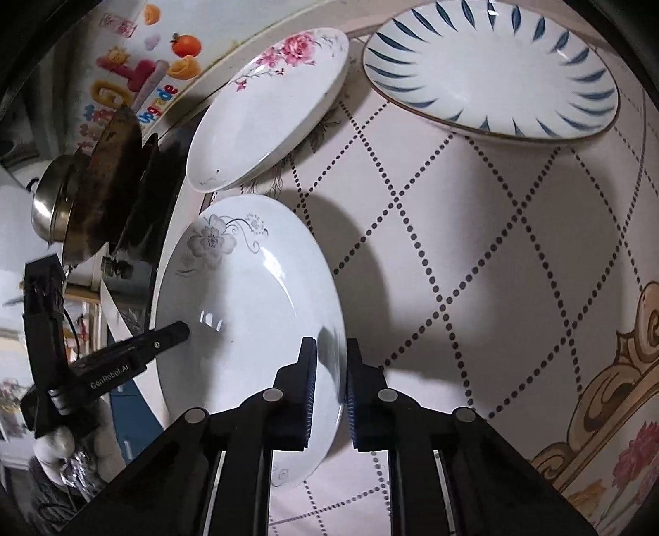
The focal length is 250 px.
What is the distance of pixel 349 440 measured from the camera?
4.85 inches

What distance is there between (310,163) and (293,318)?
114mm

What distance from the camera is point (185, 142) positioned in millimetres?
338

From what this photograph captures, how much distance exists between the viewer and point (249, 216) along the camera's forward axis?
0.152 m

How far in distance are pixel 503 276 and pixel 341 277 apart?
0.091 m

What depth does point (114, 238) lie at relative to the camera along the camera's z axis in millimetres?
264

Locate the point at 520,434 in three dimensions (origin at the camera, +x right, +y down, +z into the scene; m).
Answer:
(0.097, 0.082, 0.079)

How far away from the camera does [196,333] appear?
0.189 metres

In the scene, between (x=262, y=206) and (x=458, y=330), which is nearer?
(x=458, y=330)

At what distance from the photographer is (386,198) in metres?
0.144

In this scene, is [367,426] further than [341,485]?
No

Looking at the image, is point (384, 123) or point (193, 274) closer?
point (384, 123)

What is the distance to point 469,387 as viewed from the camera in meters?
0.101

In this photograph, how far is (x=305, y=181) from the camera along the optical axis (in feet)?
0.592

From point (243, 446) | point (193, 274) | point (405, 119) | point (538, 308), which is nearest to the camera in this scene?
point (243, 446)

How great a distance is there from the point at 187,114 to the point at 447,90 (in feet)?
1.627

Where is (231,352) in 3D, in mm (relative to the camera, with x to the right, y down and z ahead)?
(-74, 63, 174)

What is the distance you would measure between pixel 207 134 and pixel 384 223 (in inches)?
9.48

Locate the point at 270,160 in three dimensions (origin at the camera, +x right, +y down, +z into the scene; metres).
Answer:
(-0.043, -0.079, 0.170)

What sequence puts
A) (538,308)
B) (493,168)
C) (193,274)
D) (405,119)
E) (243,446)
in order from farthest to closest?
(193,274) → (405,119) → (493,168) → (538,308) → (243,446)

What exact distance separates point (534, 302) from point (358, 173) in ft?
0.423

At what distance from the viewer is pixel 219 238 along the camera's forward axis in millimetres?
173

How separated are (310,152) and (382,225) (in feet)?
0.297
